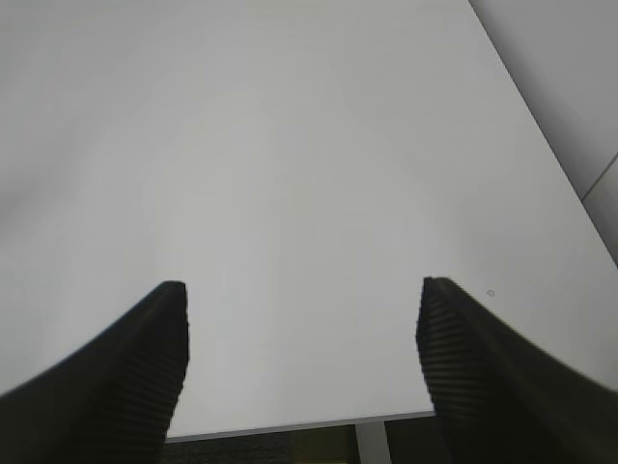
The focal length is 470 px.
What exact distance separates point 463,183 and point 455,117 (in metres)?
0.098

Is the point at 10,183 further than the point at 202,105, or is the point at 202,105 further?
the point at 202,105

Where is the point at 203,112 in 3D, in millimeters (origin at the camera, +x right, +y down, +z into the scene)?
(-119, -111, 520)

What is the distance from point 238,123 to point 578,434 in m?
0.483

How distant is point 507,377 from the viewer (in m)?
0.077

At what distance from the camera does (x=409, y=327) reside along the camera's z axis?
380 mm

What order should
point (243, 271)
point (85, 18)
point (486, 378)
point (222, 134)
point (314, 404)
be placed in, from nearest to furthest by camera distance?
point (486, 378) < point (314, 404) < point (243, 271) < point (222, 134) < point (85, 18)

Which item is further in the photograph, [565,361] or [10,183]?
[10,183]

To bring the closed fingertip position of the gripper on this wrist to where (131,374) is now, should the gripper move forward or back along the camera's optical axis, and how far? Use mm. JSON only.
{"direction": "back", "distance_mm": 36}

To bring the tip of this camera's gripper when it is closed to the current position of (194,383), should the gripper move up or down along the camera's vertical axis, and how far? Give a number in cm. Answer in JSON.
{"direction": "down", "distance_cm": 9.7}

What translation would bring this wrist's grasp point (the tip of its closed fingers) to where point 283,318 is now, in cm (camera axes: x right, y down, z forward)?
(-2.1, 5.8, 25.9)

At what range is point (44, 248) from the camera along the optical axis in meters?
0.408

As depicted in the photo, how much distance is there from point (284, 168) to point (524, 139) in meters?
0.263

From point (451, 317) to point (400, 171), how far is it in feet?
1.285

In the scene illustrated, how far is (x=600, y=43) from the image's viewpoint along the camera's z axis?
0.451 meters

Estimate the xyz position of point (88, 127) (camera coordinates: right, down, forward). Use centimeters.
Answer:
(-23.2, -9.1, 49.7)

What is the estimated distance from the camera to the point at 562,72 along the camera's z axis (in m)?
0.509

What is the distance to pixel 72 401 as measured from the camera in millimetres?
70

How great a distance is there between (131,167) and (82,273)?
11.9 cm

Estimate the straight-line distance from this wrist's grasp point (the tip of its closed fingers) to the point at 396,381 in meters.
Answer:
0.262

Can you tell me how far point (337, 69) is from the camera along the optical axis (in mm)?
579

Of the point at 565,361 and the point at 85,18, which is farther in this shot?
the point at 85,18

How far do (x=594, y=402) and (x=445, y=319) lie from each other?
0.116 ft

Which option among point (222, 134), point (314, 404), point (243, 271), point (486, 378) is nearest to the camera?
point (486, 378)

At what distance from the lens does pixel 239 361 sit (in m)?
0.358

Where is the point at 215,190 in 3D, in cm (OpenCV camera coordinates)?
(-9.2, -2.2, 45.4)

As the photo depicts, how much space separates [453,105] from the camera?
54.6cm
